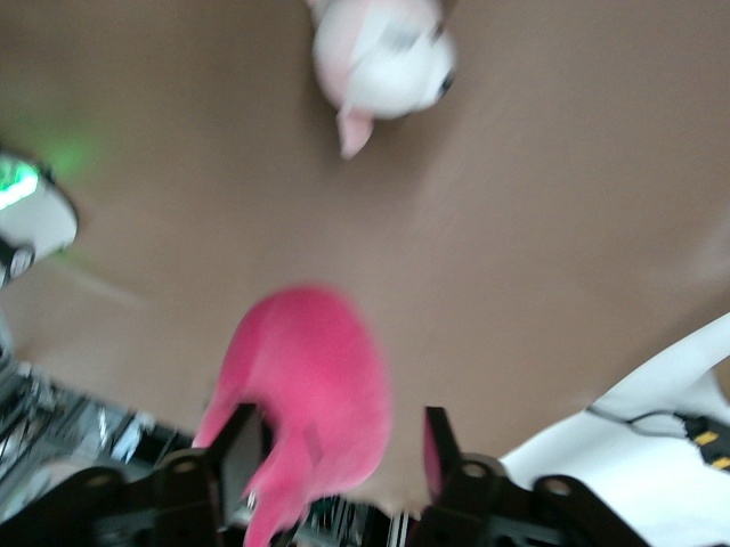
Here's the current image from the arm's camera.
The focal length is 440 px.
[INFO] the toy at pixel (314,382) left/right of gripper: Left
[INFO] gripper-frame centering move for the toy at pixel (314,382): Left by 1.1 cm, up by 2.0 cm
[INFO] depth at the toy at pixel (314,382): 17.4 cm
